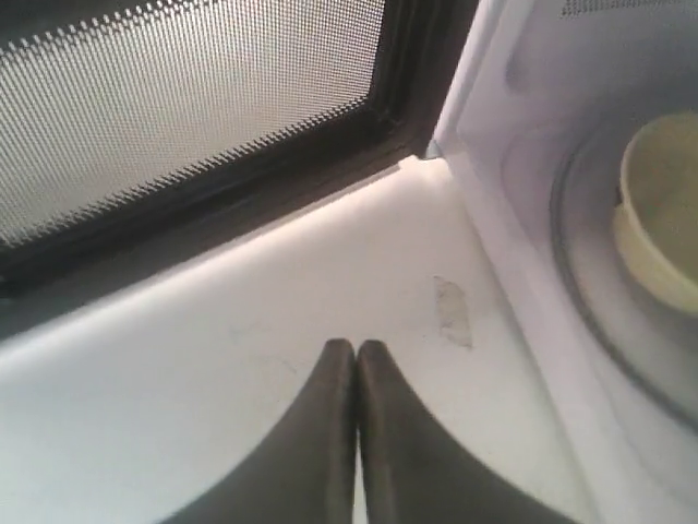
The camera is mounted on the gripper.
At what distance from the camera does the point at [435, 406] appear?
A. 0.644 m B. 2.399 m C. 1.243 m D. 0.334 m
D.
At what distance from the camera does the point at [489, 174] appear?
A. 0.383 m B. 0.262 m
A.
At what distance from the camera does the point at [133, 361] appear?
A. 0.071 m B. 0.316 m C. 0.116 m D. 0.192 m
B.
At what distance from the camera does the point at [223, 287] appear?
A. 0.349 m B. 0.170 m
A.
